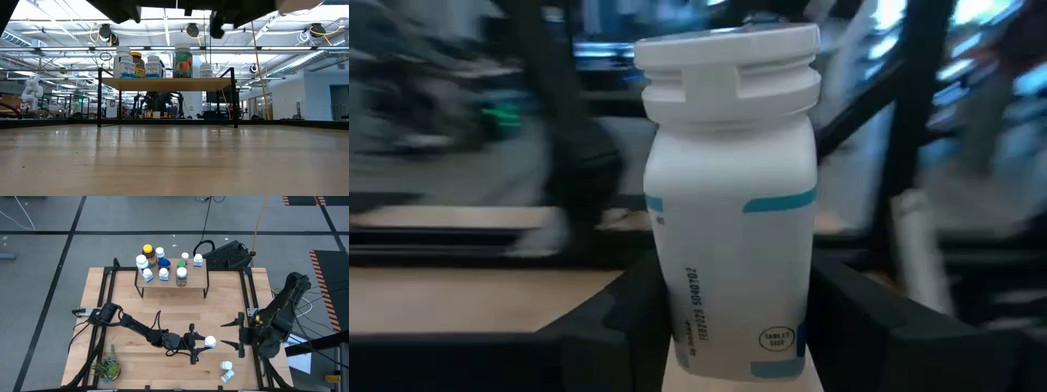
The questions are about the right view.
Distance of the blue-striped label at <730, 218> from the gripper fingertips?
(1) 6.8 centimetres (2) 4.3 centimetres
2

